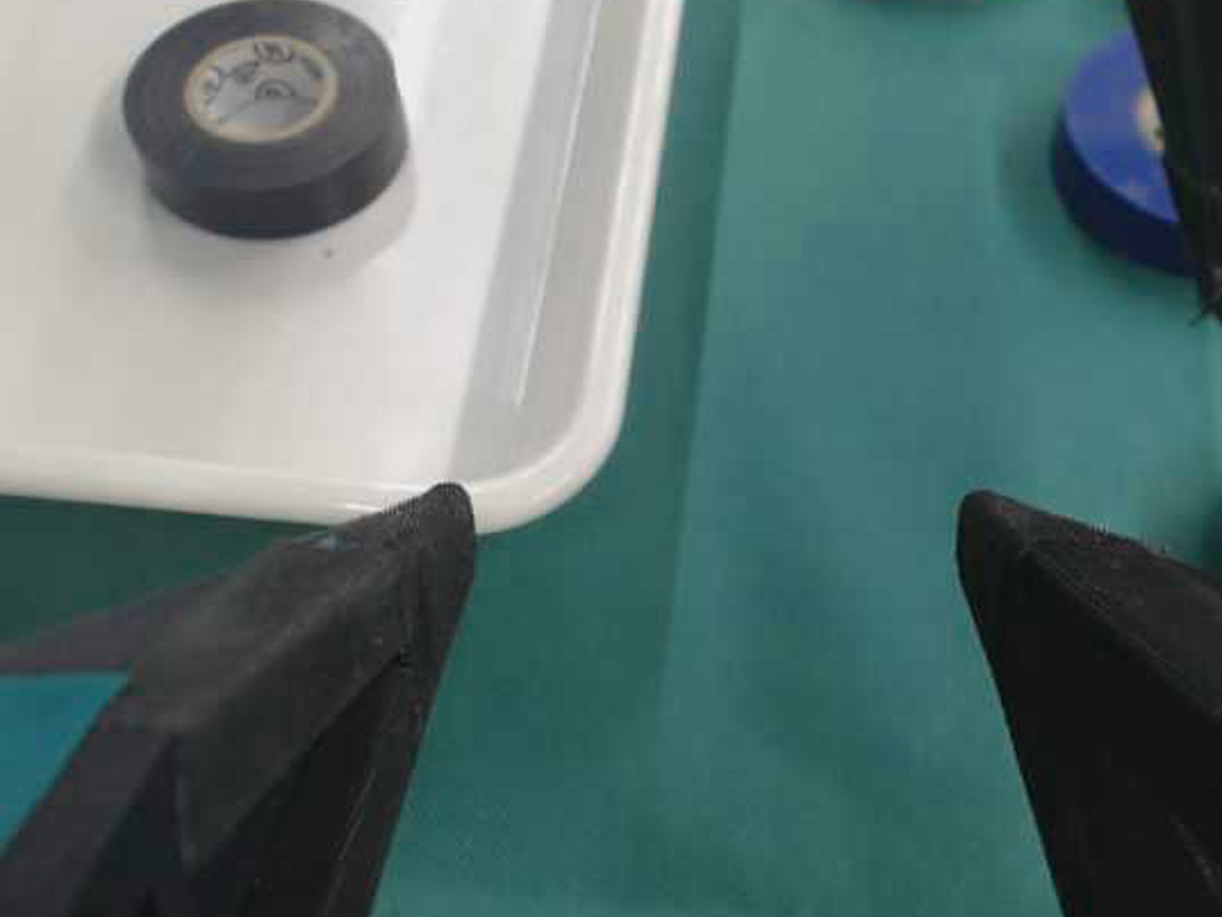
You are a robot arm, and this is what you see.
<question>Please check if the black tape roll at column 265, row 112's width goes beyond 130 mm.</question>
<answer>no</answer>
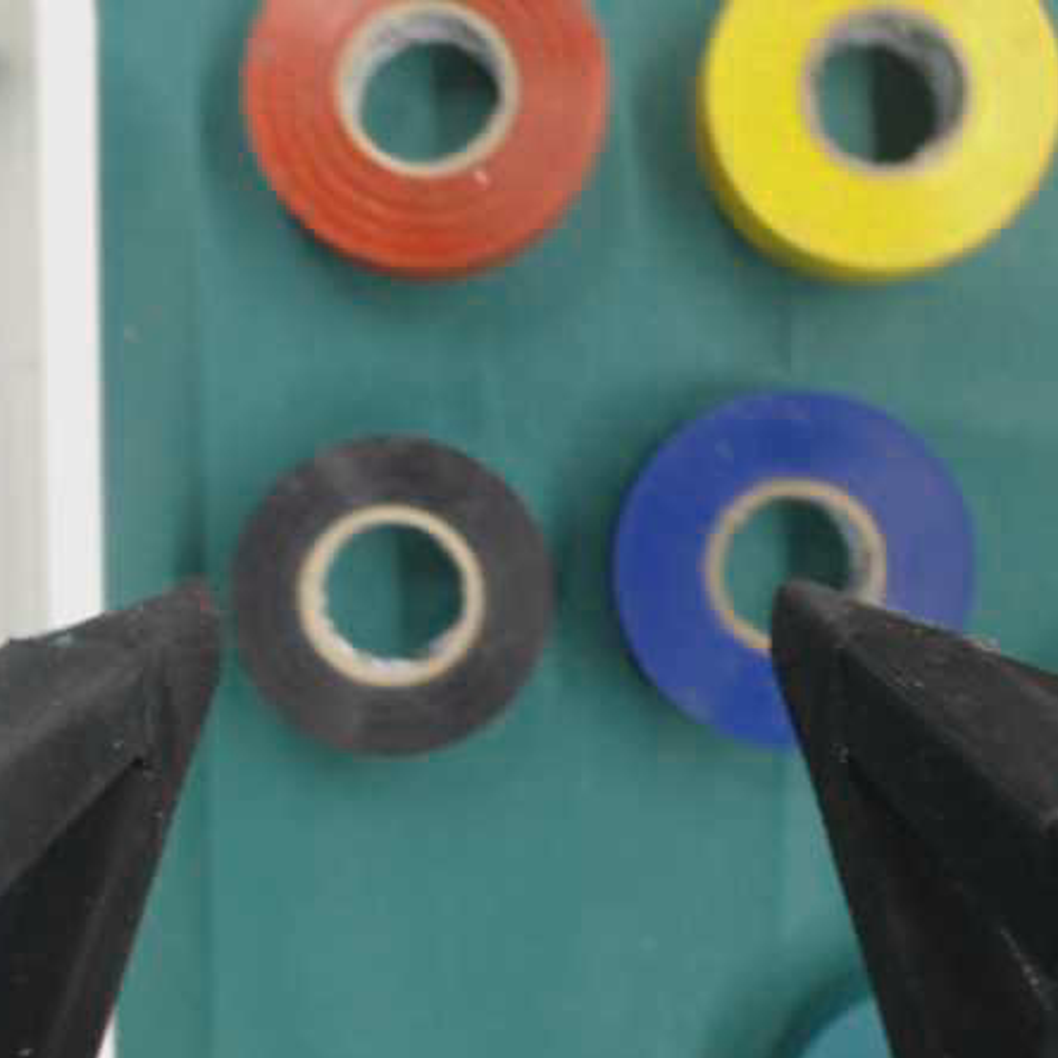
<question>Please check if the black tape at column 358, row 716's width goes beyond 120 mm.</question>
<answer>no</answer>
